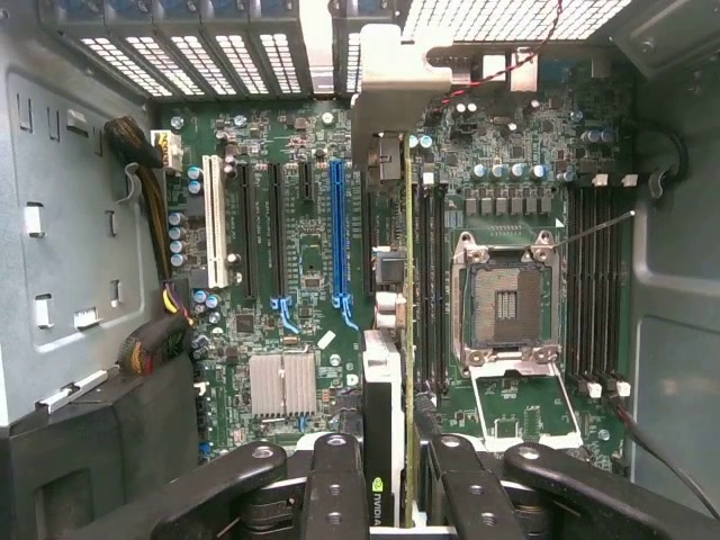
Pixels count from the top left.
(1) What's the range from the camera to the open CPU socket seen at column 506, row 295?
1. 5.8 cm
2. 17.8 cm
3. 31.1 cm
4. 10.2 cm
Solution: 3.
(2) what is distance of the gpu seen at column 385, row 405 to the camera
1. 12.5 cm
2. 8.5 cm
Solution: 1.
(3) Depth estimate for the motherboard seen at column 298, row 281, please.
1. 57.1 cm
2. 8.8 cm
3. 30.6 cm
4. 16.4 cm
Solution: 3.
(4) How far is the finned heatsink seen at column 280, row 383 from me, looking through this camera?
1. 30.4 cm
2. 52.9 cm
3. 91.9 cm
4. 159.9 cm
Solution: 1.
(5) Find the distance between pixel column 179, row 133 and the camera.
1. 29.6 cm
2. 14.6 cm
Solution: 1.
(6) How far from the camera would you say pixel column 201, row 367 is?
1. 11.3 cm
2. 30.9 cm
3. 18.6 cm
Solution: 2.
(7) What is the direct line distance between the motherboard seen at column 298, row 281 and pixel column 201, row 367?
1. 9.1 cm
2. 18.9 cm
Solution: 1.
